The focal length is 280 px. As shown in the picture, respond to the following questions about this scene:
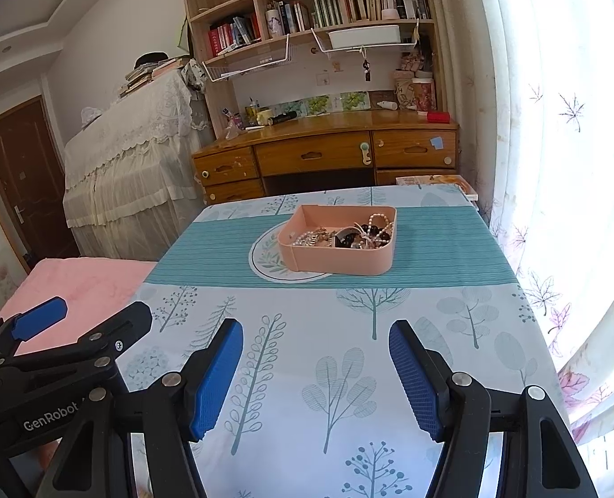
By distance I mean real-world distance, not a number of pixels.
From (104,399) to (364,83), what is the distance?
5.358 feet

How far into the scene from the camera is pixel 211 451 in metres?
0.217

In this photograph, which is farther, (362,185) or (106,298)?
(362,185)

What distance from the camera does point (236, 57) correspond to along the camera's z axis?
1204 mm

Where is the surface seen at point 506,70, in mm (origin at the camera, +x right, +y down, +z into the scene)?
(518, -478, 458)

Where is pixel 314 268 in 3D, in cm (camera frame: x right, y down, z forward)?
(1.1, 2.9, 42.0)

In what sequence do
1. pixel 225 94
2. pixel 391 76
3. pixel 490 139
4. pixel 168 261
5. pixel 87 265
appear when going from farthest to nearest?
pixel 225 94 > pixel 391 76 > pixel 87 265 > pixel 490 139 > pixel 168 261

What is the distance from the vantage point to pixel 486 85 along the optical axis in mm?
624

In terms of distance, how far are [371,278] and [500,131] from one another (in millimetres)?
587

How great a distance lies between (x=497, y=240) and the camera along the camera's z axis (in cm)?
61.7

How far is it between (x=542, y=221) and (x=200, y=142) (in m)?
1.500

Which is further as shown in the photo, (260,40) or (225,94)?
(225,94)

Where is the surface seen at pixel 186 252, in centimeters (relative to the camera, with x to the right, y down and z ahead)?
(-26.2, 0.7, 55.8)

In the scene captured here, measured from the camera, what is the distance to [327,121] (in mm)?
1174

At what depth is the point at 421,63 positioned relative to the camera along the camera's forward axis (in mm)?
1081

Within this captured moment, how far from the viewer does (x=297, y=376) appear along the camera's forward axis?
283 mm

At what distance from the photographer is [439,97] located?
1012 millimetres

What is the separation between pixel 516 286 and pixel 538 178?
257mm

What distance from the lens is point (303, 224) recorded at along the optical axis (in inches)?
20.58

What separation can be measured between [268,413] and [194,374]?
0.217 m

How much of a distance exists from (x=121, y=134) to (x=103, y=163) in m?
0.247

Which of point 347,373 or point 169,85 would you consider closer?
point 347,373

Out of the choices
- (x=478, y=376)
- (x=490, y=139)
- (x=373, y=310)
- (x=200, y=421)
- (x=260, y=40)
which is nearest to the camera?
(x=200, y=421)
